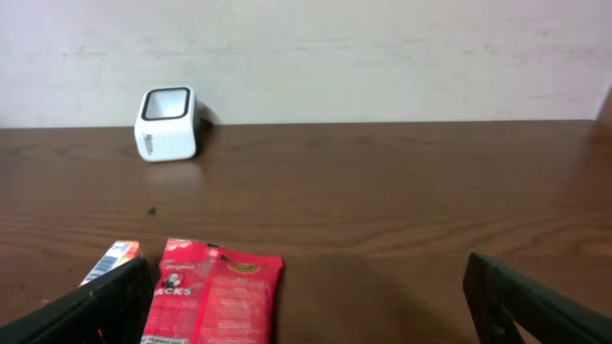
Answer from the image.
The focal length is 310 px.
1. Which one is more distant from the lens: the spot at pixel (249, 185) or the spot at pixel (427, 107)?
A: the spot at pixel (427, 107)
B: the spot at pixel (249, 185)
A
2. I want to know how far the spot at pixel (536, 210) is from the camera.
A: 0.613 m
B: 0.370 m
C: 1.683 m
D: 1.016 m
B
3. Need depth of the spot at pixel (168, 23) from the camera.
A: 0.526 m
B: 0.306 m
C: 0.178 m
A
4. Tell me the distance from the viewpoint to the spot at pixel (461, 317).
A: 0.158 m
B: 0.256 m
B
